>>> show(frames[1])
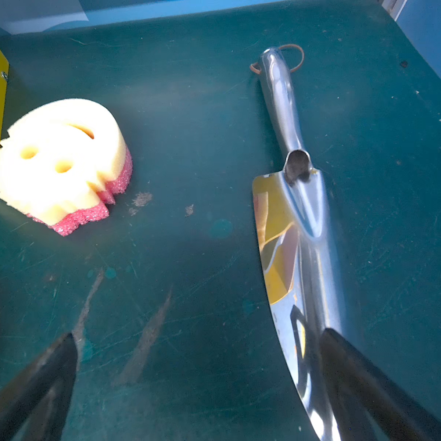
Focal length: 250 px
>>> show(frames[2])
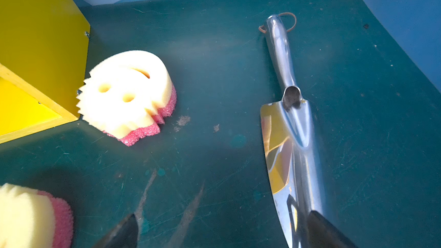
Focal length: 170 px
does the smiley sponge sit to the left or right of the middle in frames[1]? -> left
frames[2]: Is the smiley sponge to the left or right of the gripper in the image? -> left
